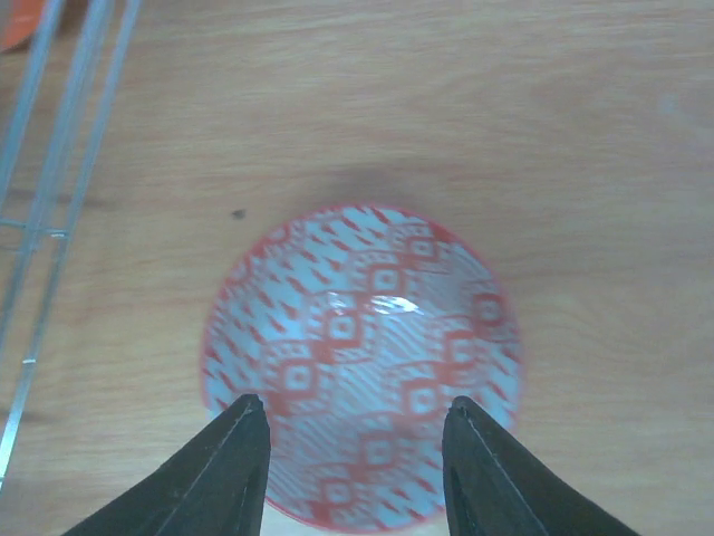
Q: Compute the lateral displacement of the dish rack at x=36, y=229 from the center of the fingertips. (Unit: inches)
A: 6.6 left
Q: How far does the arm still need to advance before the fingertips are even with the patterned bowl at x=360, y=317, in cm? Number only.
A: 10.5
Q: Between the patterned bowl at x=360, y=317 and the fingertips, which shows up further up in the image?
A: The patterned bowl at x=360, y=317.
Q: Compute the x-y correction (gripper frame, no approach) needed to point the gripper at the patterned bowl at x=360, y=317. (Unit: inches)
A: 0.1 right; 1.6 down
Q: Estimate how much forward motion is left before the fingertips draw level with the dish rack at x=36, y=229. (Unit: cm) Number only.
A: 13.8
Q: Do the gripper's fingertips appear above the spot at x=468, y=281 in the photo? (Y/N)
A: N.
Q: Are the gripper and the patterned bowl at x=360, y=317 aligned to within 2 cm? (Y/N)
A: N.
